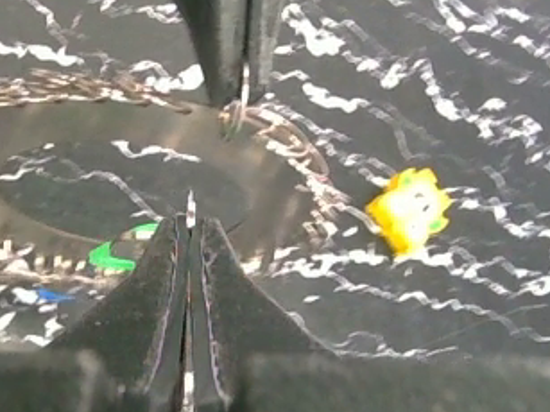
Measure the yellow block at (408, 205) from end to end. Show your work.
True span ≈ 5.5 cm
Opposite edges: (390, 179), (429, 237)
Span in pixels = √((429 - 390)² + (237 - 179)²) = 70 px
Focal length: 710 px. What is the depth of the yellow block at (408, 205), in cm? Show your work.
Depth = focal length × true span / span in pixels = 710 × 5.5 / 70 = 55.8 cm
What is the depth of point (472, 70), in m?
0.70
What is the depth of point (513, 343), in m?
0.59
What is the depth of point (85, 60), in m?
0.48
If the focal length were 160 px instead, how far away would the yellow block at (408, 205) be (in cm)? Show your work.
Depth = focal length × true span / span in pixels = 160 × 5.5 / 70 = 12.6 cm
